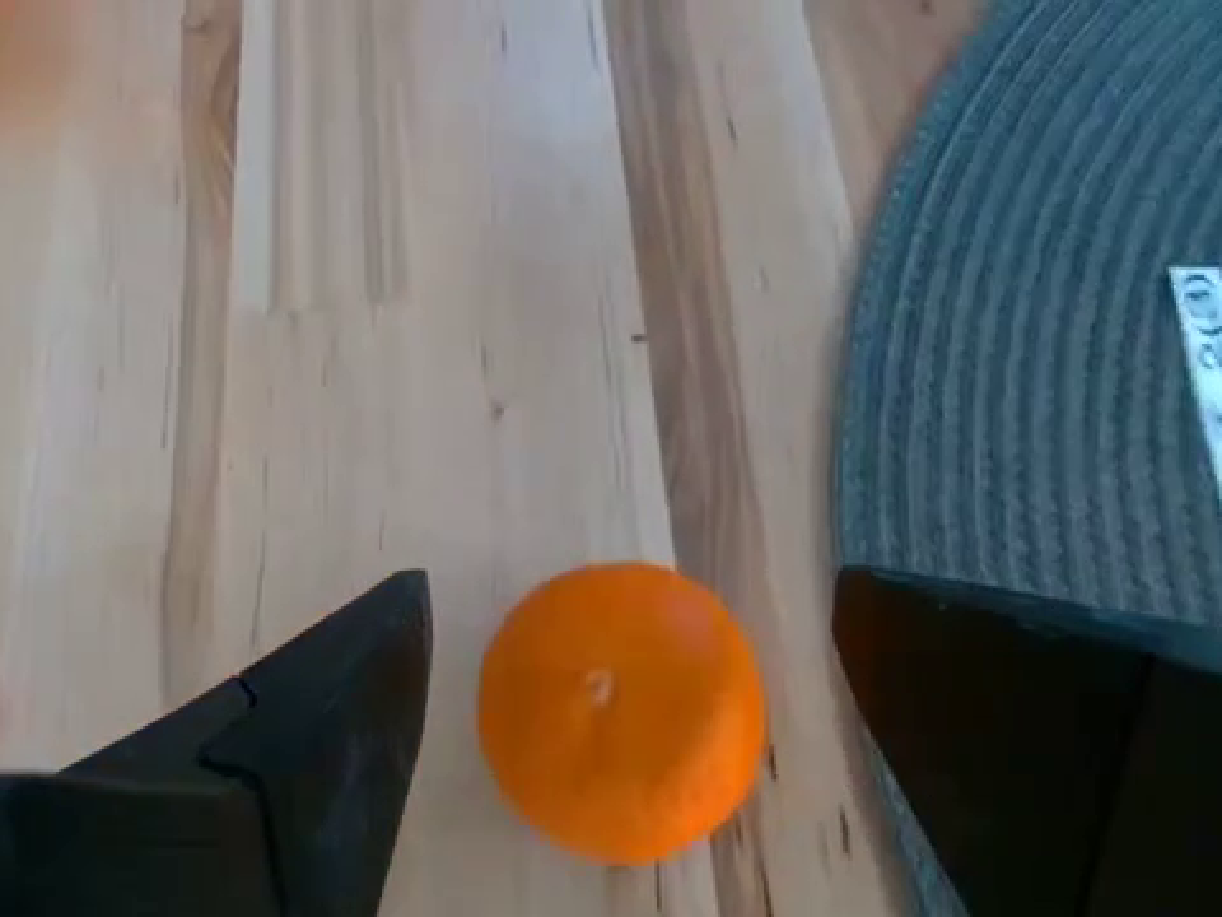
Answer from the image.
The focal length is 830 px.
[INFO] the small orange fruit located at column 619, row 709 width, estimated: 4.2 centimetres
[INFO] the small orange fruit located at column 619, row 709 distance to camera: 11.4 centimetres
